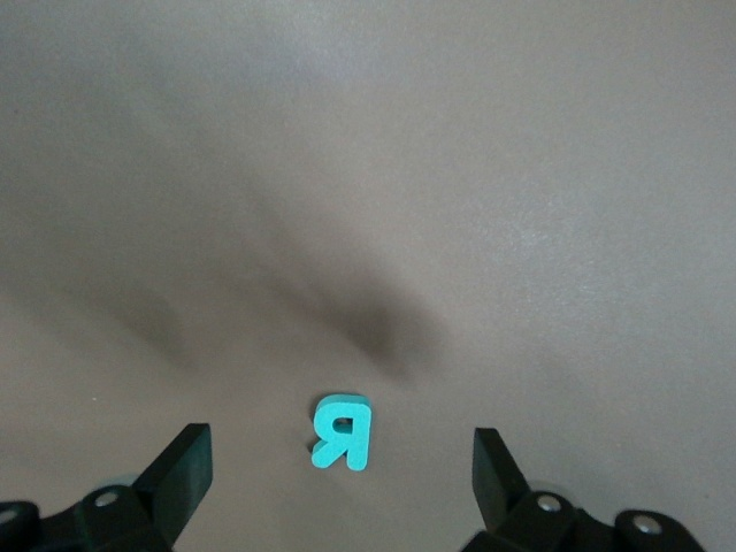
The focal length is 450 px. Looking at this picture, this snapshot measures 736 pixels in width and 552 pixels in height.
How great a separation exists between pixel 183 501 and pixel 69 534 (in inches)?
1.31

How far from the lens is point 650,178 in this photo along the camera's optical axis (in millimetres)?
178

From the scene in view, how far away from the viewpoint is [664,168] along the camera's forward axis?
17.8cm

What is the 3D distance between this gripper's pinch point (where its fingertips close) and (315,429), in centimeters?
3.9

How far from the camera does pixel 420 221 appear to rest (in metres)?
0.184

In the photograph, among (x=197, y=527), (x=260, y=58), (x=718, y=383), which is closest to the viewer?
(x=260, y=58)

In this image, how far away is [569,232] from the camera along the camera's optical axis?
0.184 metres

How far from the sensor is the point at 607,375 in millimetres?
198

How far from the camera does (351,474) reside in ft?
0.692

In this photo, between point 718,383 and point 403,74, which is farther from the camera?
point 718,383

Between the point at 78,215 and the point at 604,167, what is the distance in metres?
0.217

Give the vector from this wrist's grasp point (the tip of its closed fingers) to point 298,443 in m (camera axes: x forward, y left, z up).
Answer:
(0.043, 0.024, -0.014)

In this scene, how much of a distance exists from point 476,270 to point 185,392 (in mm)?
141

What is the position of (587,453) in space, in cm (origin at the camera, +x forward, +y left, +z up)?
(20.7, -10.1, -8.1)

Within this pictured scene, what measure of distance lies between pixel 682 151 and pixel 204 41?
0.631 ft

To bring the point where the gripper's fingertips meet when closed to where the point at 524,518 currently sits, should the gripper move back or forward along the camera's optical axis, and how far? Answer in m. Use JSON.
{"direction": "back", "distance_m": 0.064}

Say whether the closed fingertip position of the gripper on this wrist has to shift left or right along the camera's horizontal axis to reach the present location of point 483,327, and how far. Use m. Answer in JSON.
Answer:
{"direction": "right", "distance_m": 0.059}

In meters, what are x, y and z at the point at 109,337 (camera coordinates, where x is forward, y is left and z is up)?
(0.197, 0.117, -0.025)

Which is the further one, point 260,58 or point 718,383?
point 718,383

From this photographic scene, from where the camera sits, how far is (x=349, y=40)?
6.64 inches

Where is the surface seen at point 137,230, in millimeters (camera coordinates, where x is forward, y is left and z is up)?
(186, 98, 21)

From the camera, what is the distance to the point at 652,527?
94mm

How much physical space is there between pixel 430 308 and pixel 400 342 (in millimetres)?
20

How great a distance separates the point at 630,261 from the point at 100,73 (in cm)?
22.7

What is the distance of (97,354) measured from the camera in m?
0.199

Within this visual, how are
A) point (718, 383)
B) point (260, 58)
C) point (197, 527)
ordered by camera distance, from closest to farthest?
point (260, 58)
point (718, 383)
point (197, 527)

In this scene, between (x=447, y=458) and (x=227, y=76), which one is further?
(x=447, y=458)
